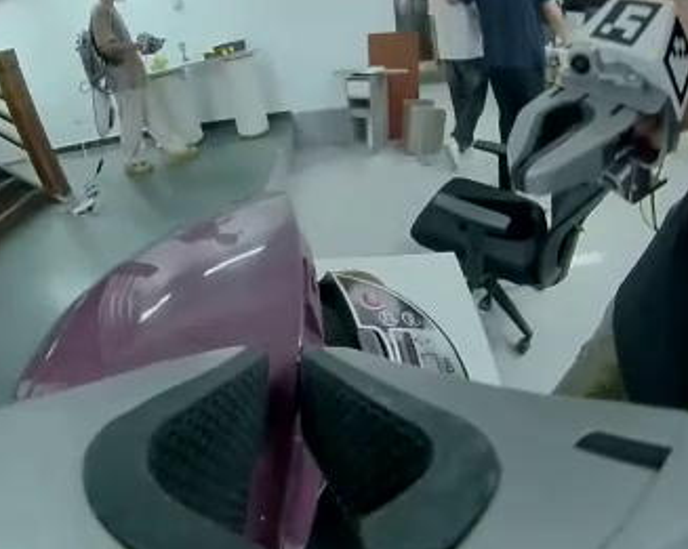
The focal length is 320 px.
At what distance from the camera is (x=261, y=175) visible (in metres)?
1.991

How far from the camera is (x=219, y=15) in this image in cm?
203.3

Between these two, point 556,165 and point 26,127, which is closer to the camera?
point 556,165

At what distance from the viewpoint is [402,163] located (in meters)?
2.503

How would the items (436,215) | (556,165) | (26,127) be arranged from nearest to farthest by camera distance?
(556,165) → (436,215) → (26,127)

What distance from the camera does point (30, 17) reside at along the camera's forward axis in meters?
1.581

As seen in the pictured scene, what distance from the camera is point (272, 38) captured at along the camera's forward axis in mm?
2243

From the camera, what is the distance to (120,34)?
4.635 feet

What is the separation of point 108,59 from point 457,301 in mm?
2434

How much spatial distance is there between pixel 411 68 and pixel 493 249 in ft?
6.913

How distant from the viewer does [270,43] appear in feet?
7.446

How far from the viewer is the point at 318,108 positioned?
9.013 feet

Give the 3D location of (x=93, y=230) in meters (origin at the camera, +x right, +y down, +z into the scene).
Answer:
(-1.551, -0.206, 1.592)

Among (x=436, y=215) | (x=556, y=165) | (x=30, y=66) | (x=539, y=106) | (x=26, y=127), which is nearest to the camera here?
(x=556, y=165)

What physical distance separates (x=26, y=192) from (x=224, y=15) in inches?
93.02

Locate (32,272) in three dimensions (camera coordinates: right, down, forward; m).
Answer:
(-1.738, 0.096, 1.302)

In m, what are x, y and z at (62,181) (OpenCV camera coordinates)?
(-2.269, -0.644, 1.862)

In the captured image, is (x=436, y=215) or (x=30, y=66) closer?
(x=436, y=215)

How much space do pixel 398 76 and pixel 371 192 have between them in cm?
116.6

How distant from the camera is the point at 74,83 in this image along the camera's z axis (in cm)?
222.5

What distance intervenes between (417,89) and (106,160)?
3.095 m

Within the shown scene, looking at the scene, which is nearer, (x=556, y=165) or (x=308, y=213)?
(x=556, y=165)

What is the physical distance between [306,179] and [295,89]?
1016mm
